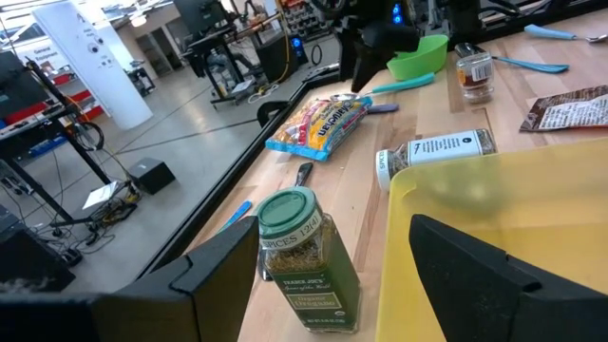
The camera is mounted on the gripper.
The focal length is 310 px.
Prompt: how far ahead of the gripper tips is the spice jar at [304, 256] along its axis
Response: Along the tool axis, the spice jar at [304, 256] sits beyond the tool tip by 6.8 centimeters.

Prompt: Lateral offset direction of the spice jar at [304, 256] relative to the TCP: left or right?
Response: In this image, the spice jar at [304, 256] sits on the gripper's left.

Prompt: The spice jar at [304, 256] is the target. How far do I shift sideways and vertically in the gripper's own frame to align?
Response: To line the gripper up with the spice jar at [304, 256] in its own frame, it should move 1.2 centimeters to the left and 6.0 centimeters down.

